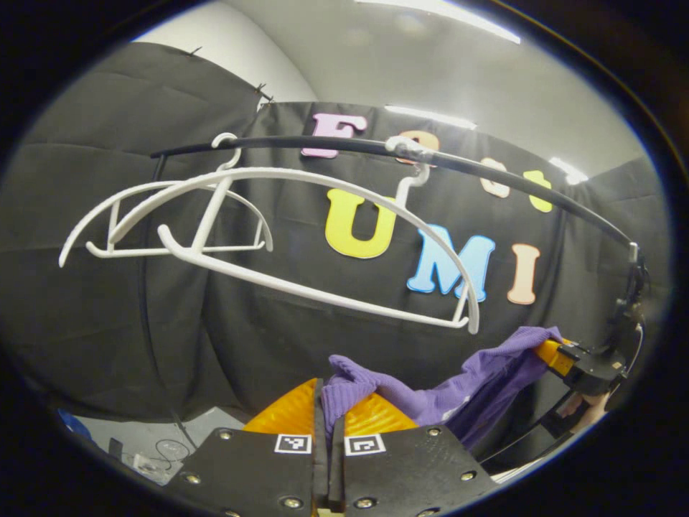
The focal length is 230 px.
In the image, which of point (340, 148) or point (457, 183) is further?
point (457, 183)

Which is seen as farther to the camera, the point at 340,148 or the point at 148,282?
the point at 148,282

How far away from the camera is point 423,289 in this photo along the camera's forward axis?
895mm

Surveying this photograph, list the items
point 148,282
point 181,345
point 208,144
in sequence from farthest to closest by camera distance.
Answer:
point 181,345 → point 148,282 → point 208,144

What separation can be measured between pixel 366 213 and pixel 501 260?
66.2 cm

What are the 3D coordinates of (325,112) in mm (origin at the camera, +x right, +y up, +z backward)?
(-81, 906, -1012)

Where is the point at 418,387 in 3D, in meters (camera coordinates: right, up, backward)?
(0.336, -0.630, -0.817)

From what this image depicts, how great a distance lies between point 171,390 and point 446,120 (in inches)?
85.00

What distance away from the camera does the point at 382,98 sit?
2294 mm

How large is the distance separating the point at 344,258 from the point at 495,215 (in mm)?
747

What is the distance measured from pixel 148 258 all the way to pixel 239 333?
1.785 ft

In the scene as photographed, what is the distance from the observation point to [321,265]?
94.1 centimetres

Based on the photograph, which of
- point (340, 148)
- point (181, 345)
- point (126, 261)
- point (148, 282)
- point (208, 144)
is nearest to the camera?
point (340, 148)

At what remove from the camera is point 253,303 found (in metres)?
0.899

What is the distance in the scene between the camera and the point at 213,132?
80.6 centimetres

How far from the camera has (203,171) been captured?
0.827 m

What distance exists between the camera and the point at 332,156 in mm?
1003

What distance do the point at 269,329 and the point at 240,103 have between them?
134.7 cm

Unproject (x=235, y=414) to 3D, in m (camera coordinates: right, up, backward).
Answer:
(-0.639, -1.099, -0.978)

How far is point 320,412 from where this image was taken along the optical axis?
3.41 inches

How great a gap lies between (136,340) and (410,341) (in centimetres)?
114.4

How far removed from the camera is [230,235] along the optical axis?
945mm

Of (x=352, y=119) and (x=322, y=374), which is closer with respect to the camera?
(x=322, y=374)
